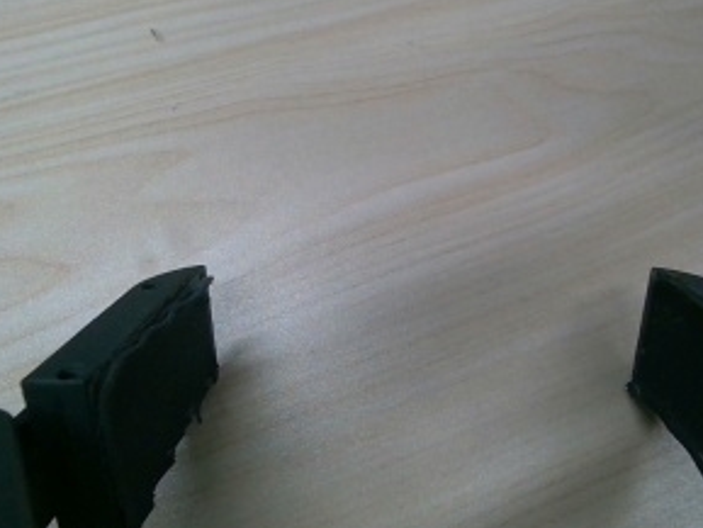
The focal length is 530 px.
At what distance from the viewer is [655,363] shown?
8.2cm

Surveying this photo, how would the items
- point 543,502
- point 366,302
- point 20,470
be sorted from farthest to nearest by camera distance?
point 366,302 > point 543,502 > point 20,470

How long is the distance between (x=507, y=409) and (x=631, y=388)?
2.5cm

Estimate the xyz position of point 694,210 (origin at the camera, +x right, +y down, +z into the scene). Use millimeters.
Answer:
(79, -12, 116)

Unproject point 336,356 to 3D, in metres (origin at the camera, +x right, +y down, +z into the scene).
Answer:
(-0.003, 0.018, 0.104)

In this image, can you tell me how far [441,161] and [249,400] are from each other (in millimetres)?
70

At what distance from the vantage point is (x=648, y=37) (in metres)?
0.14

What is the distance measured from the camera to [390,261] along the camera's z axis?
114 millimetres

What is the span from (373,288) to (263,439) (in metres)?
0.04

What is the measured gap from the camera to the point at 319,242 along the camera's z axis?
4.60 inches

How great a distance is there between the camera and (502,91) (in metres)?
0.14

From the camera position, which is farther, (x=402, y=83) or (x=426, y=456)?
(x=402, y=83)

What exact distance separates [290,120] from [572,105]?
0.237 feet

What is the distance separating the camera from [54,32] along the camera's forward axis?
0.507 feet

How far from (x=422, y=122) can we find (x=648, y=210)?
0.188ft

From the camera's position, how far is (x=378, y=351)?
10.4 cm

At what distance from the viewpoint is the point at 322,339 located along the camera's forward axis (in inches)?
4.17

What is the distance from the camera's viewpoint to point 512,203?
11.9cm

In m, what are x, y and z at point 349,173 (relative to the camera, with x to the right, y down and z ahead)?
(0.000, -0.021, 0.126)

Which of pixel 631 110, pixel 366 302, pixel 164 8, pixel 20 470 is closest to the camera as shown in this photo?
pixel 20 470

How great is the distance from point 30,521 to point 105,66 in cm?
13.1

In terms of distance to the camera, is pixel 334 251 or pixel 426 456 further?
pixel 334 251

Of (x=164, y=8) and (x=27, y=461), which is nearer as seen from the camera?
(x=27, y=461)
